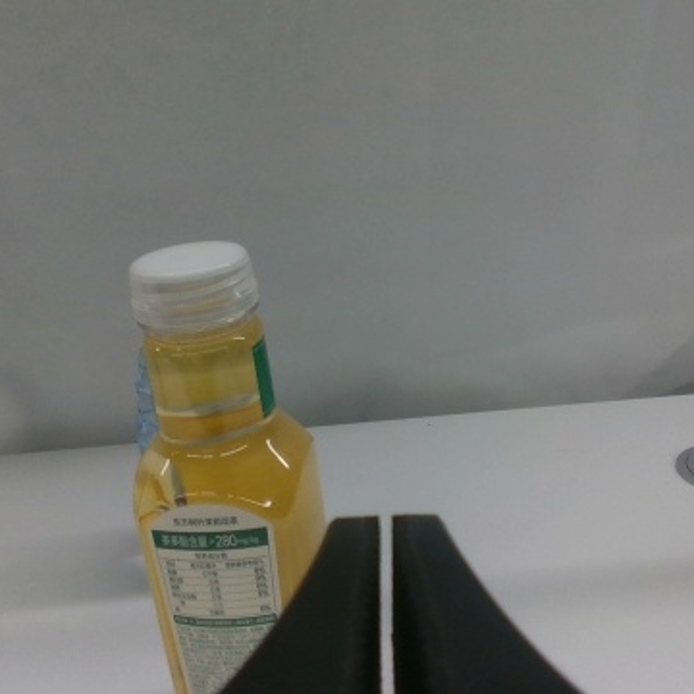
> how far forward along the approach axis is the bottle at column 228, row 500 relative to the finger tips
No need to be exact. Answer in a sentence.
Measured along the approach axis, the fingertips are short of the bottle at column 228, row 500 by 0.15 metres.
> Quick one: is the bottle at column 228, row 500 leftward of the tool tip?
yes
